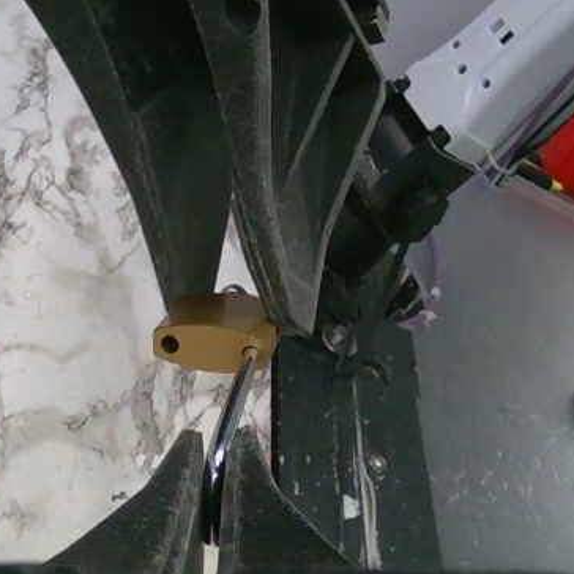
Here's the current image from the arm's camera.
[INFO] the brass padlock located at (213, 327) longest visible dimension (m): 0.03
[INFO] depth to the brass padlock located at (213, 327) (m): 0.17
